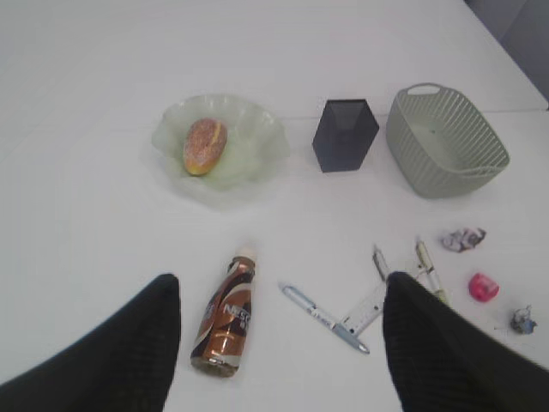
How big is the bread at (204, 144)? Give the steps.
True size ≈ 9.8 cm
Opposite edges: (194, 174), (213, 119)
Size in pixels = √((213 − 194)² + (174 − 119)²) = 58 px
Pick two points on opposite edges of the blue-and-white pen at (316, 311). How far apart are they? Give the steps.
True size ≈ 14.8 cm
Opposite edges: (280, 283), (369, 352)
Size in pixels = √((369 − 280)² + (352 − 283)²) = 113 px
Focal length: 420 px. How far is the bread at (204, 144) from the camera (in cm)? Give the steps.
Depth = focal length × true size ÷ size in pixels = 420 × 9.8 ÷ 58 = 71.0 cm
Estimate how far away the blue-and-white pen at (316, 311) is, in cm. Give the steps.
Depth = focal length × true size ÷ size in pixels = 420 × 14.8 ÷ 113 = 55.0 cm
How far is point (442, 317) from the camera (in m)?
0.092
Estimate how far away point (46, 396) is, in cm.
6.5
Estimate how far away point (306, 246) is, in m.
0.645
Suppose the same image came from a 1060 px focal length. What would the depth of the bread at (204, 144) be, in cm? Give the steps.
Depth = focal length × true size ÷ size in pixels = 1060 × 9.8 ÷ 58 = 179.1 cm
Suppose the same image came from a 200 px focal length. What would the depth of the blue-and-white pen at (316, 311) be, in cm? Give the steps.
Depth = focal length × true size ÷ size in pixels = 200 × 14.8 ÷ 113 = 26.2 cm
